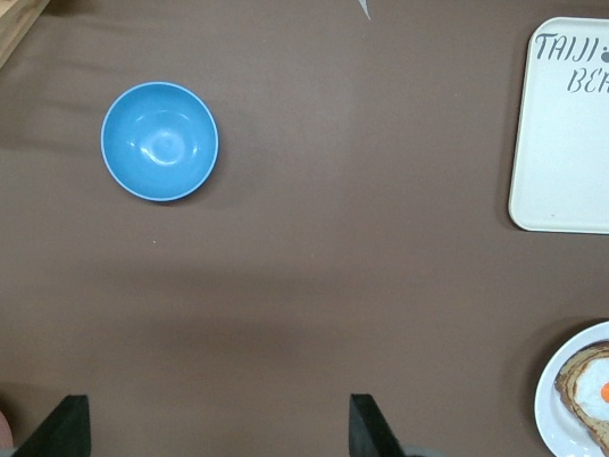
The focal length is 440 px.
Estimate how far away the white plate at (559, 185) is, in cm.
55.3
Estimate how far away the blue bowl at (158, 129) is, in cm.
50.7
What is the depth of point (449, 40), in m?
0.55
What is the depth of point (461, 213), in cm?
57.5
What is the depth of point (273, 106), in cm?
55.2
